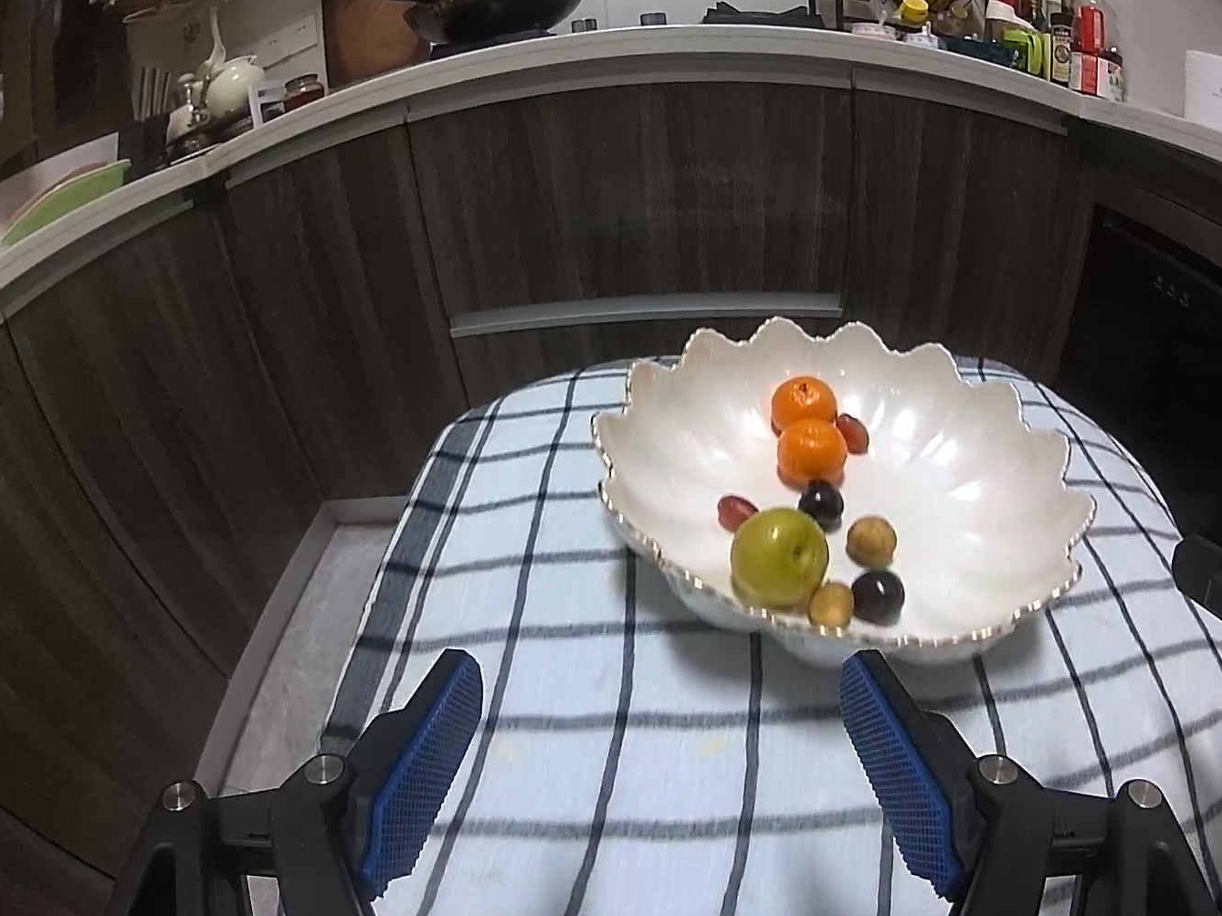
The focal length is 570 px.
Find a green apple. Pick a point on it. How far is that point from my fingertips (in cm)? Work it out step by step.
Where the fingertips would meet: at (658, 655), depth ~ 13.1 cm
Green apple: at (781, 549), depth ~ 25.2 cm
Forward = object depth - fingertip depth = 25.2 - 13.1 = 12.1 cm
Right of the fingertips ~ 5.5 cm
Down from the fingertips ~ -1.6 cm
Total distance = sqrt(forward**2 + right**2 + down**2) = sqrt(12.1**2 + 5.5**2 + (-1.6)**2) = 13.4 cm
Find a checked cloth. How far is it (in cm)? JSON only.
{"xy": [658, 870], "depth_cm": 18.7}
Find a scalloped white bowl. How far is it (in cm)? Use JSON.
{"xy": [978, 503], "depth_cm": 31.5}
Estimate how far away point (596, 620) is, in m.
0.28
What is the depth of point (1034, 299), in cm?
70.8
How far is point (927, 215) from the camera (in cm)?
64.5
